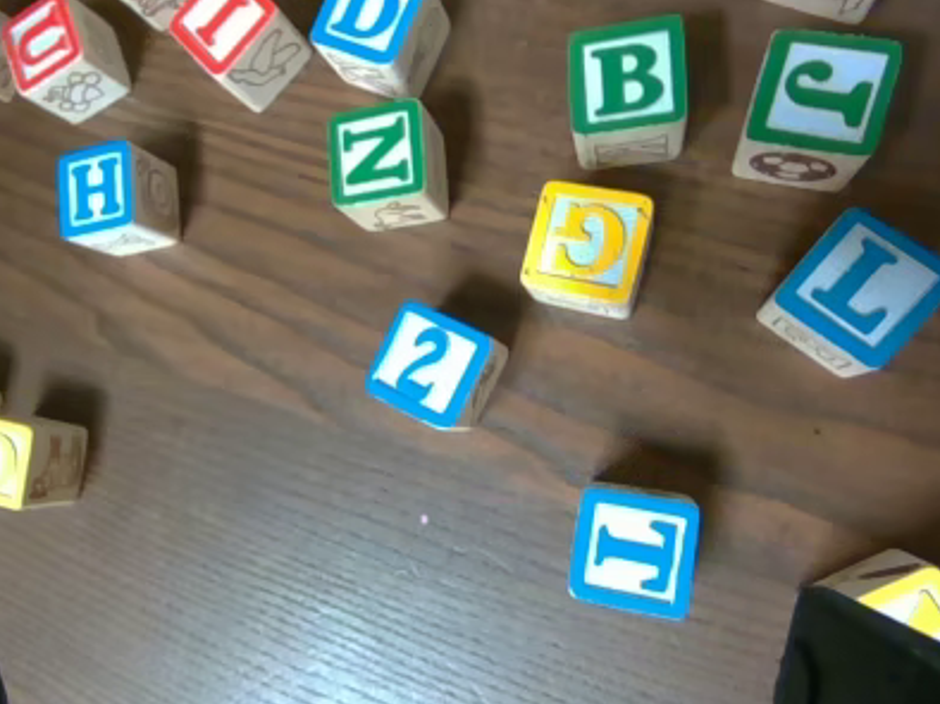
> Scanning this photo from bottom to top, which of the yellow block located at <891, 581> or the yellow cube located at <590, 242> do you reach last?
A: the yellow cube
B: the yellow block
A
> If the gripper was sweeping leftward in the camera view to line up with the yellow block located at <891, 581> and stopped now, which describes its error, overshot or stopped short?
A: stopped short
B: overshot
B
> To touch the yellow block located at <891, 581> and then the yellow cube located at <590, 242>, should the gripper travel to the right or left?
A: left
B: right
A
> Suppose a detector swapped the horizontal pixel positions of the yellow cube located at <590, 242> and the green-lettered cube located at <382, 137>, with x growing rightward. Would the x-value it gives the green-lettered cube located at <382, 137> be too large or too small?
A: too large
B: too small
A
